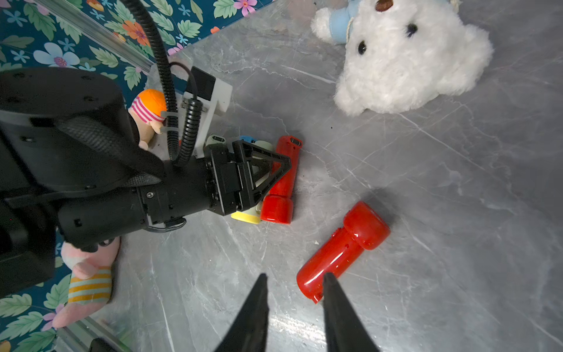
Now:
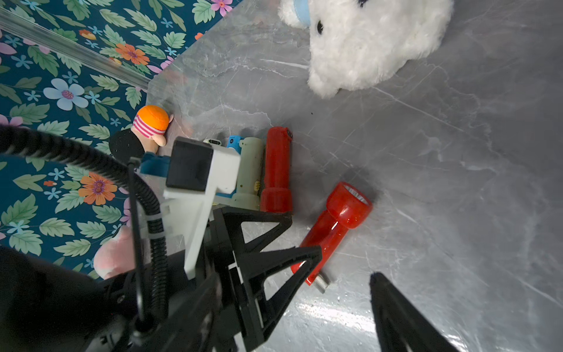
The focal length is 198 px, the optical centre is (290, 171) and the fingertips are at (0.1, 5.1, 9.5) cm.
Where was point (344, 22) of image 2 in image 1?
[390, 48]
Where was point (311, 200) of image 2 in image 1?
[322, 214]
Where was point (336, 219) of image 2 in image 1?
[353, 238]
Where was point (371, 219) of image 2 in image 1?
[385, 242]
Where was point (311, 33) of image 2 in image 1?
[349, 51]
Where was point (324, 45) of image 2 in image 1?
[364, 65]
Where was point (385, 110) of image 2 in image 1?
[408, 137]
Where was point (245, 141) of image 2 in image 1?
[256, 144]
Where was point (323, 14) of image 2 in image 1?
[370, 36]
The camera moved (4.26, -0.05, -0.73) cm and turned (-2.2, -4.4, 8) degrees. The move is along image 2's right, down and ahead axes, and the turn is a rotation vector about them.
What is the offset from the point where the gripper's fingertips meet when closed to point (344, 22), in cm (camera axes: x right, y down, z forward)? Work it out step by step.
In image 1: (390, 48)
Lens distortion: small
Corrected for the turn = (390, 48) rotated by (2.2, 4.4, -8) degrees = (393, 17)
Disparity in x = 393 - 344 = 49 px
Pixels from centre = 393 - 290 = 103 px
Depth = (focal length · move right - pixels from centre · move ahead) / disparity = (198 · 4.26 - 103 · (-0.73)) / 49 = (843.48 - (-75.19)) / 49 = 918.67 / 49 = 18.7 cm
Right of the camera ≈ 5.1 cm
Down from the camera ≈ -13.1 cm
From the fingertips = (right, down, depth) - fingertips = (5.1, -13.1, 18.7) - (0.1, 5.1, 9.5) = (5.0, -18.2, 9.2) cm
Would closing now pinch that exact spot? no
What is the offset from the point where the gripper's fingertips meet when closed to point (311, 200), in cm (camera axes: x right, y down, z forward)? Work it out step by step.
In image 1: (322, 214)
Lens distortion: small
Corrected for the turn = (322, 214) rotated by (2.2, 4.4, -8) degrees = (343, 201)
Disparity in x = 343 - 311 = 32 px
Pixels from centre = 343 - 290 = 53 px
Depth = (focal length · move right - pixels from centre · move ahead) / disparity = (198 · 4.26 - 53 · (-0.73)) / 32 = (843.48 - (-38.69)) / 32 = 882.17 / 32 = 27.6 cm
Right of the camera ≈ 2.9 cm
Down from the camera ≈ 3.8 cm
From the fingertips = (right, down, depth) - fingertips = (2.9, 3.8, 27.6) - (0.1, 5.1, 9.5) = (2.8, -1.3, 18.1) cm
Would closing now pinch that exact spot? no
